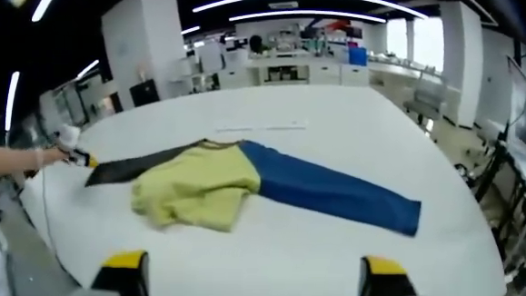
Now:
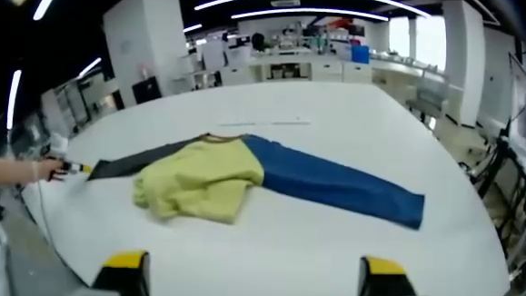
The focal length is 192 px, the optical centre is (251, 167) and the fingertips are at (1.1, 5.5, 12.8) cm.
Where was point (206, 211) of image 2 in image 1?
[203, 219]
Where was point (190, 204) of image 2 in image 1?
[187, 212]
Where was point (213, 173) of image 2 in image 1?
[209, 181]
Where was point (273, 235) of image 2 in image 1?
[270, 243]
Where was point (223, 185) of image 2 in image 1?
[219, 193]
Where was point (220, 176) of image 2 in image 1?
[217, 184]
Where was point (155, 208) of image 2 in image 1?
[153, 215]
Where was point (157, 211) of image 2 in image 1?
[155, 218]
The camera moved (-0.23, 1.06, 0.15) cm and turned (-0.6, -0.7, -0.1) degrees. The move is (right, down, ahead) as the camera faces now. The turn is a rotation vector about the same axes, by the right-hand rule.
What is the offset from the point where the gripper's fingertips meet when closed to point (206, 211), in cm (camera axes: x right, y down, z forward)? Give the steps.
Match in image 1: (203, 219)
Lens distortion: small
Without the rotation = (203, 219) rotated by (0.6, 0.7, 0.1) degrees = (206, 217)
Shift in y = 217 − 211 = 6 px, too small to triangulate
Depth by eye ≈ 31.8 cm
Right of the camera ≈ -7.7 cm
Down from the camera ≈ 7.6 cm
From the fingertips = (right, down, depth) − fingertips = (-7.7, 7.6, 31.8) − (1.1, 5.5, 12.8) = (-8.8, 2.1, 19.0) cm
Between the fingers? no
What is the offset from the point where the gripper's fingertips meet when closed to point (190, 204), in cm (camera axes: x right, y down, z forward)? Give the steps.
Match in image 1: (187, 212)
Lens distortion: small
Without the rotation = (187, 212) rotated by (0.6, 0.7, 0.1) degrees = (190, 210)
Shift in y = 210 − 204 = 6 px, too small to triangulate
Depth by eye ≈ 32.5 cm
Right of the camera ≈ -10.9 cm
Down from the camera ≈ 6.7 cm
From the fingertips = (right, down, depth) − fingertips = (-10.9, 6.7, 32.5) − (1.1, 5.5, 12.8) = (-12.0, 1.2, 19.7) cm
Between the fingers? no
